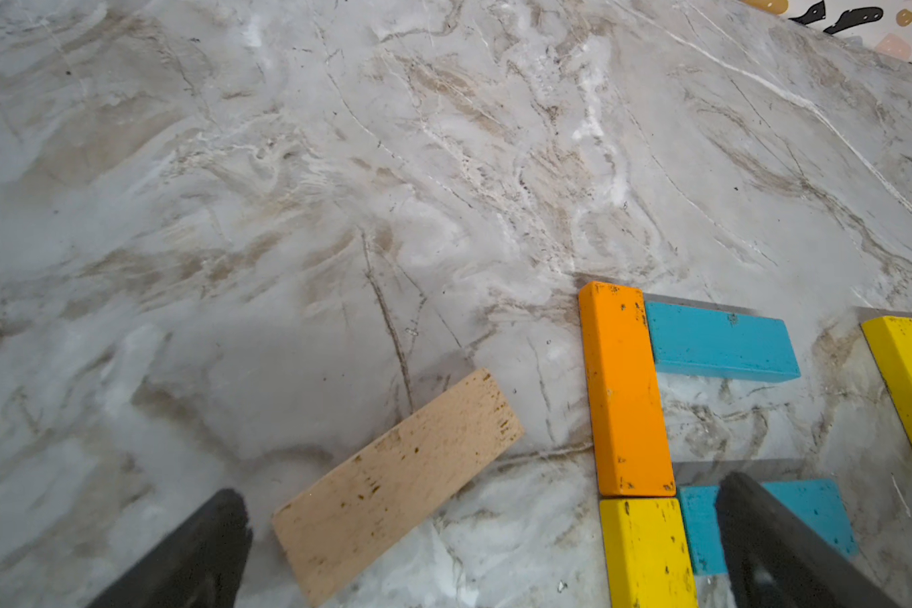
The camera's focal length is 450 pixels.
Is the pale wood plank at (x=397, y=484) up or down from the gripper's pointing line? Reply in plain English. To aim directly at the pale wood plank at (x=397, y=484), the end effector must shift, in its own frame, down.
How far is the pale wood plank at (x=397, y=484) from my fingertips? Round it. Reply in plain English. Right now, the pale wood plank at (x=397, y=484) is 7 cm from the gripper tips.
